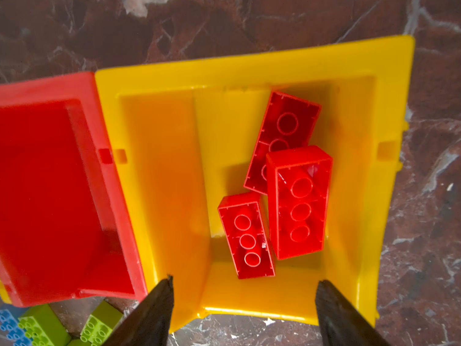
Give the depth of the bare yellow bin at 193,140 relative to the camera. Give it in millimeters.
155 mm.
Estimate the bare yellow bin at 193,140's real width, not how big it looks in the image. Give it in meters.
0.119 m.
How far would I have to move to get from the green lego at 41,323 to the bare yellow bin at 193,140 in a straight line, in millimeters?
339 mm.
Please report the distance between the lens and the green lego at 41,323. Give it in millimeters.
277 mm.
